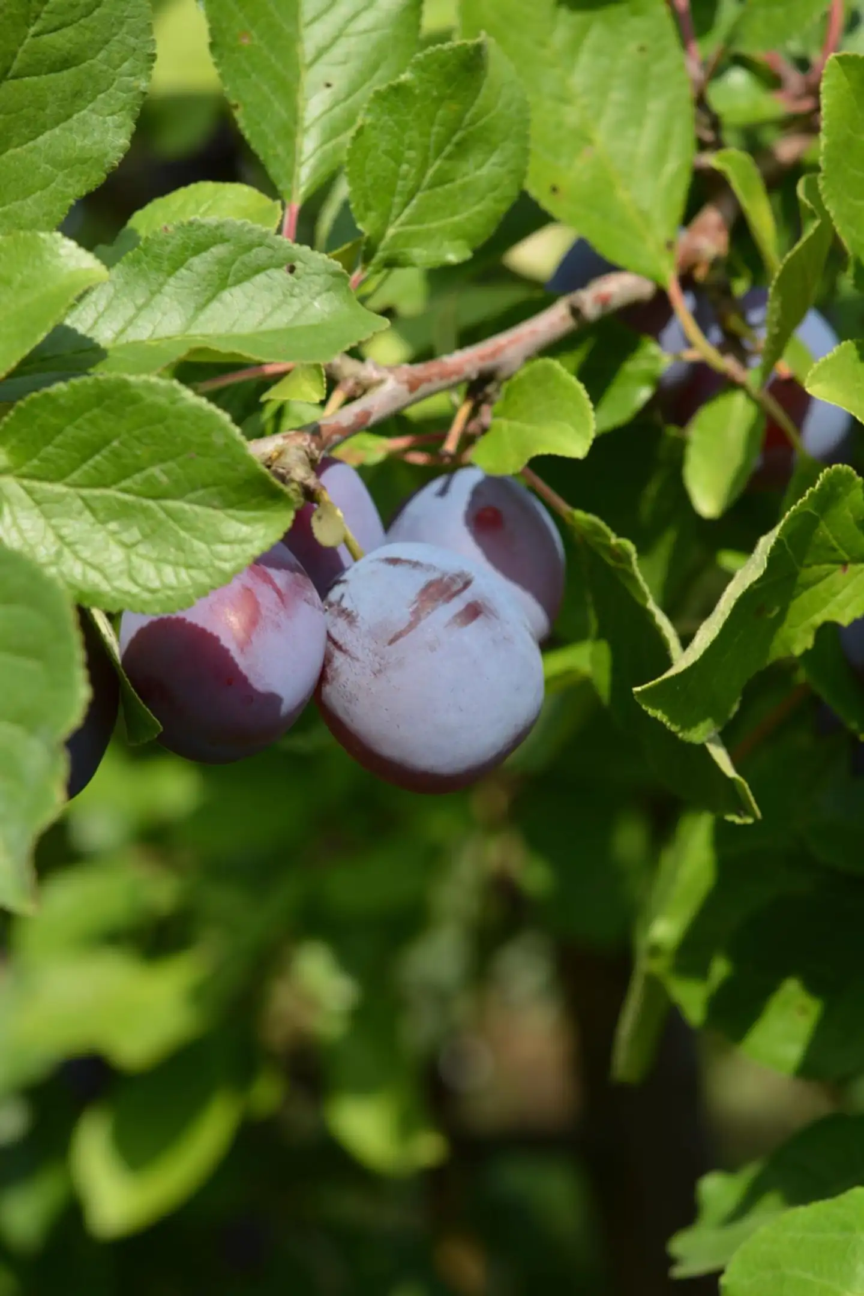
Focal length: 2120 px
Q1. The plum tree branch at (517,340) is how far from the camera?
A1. 40.3 cm

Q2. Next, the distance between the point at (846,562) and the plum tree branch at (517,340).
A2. 8.0 cm

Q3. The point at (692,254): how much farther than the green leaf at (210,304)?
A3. 11.2 cm

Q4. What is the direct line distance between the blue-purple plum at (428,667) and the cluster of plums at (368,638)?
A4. 1.1 cm

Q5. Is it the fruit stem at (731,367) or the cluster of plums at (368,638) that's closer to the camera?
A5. The cluster of plums

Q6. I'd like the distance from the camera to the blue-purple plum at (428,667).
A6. 34.5 cm

